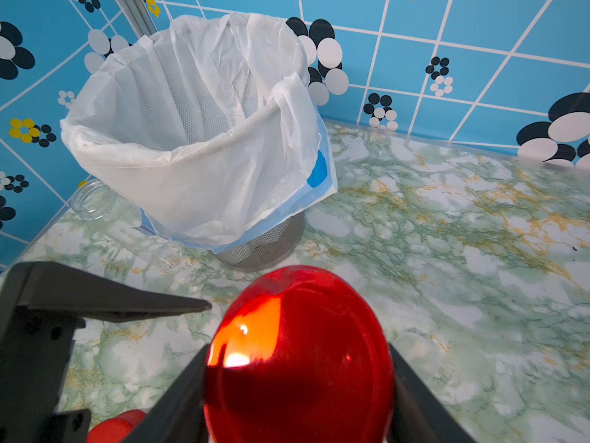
What's the difference between how far pixel (x=179, y=370) is and how far pixel (x=330, y=402) is from the camera? [cm] No need to be exact. Just the number. Answer: 28
Camera-to-white bag at (x=151, y=154) range? [cm] No need to be exact. Just the number. Answer: 18
How far is pixel (x=533, y=368) from where the picture was taken? [cm] No need to be exact. Just the number. Answer: 33
What's the z-distance of pixel (x=7, y=244) from the camera? [cm] No need to be exact. Just the number. Answer: 51
